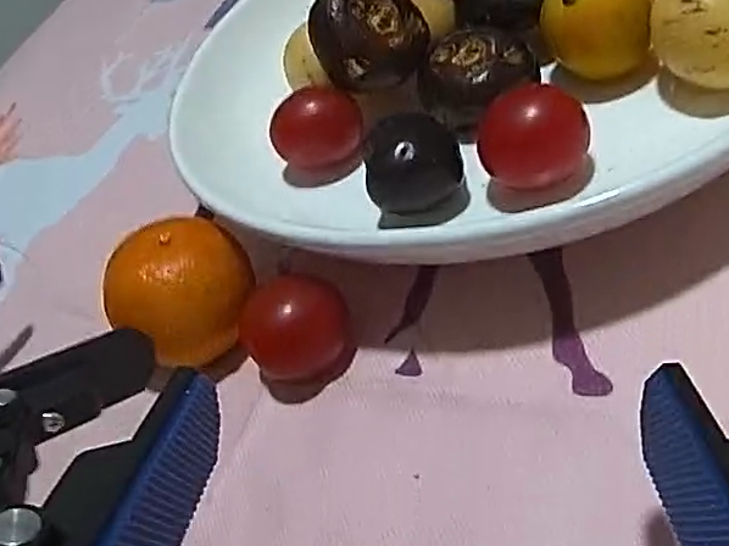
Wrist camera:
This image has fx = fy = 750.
In this photo, the way the red tomato near (533, 138) must go, left or right, to reach the white plate near (661, 138) is right.
The side of the image the orange near (181, 276) must move toward to reach the red tomato near (533, 138) is the right.
the on-screen vertical direction for getting the red tomato near (533, 138) to the orange near (181, 276) is down
Vertical direction in the photo, the orange near (181, 276) to the white plate near (661, 138): up.
